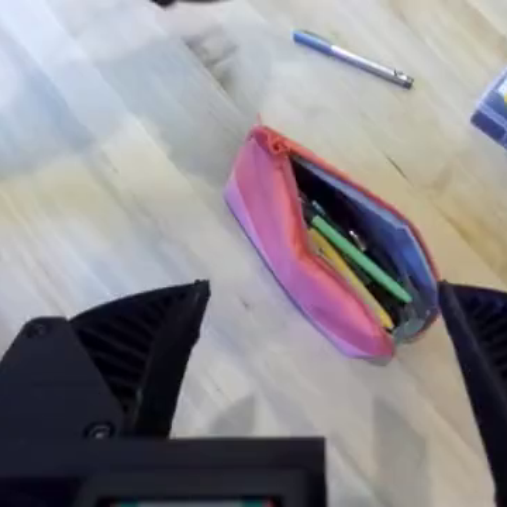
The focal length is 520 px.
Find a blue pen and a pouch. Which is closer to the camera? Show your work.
Blue pen: at (307, 40), depth ≈ 56.9 cm
Pouch: at (279, 171), depth ≈ 42.6 cm
Depths: 42.6 < 56.9
Closer to the camera: pouch
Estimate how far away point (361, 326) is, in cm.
40.2
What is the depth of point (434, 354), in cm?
47.9
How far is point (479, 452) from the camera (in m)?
0.454
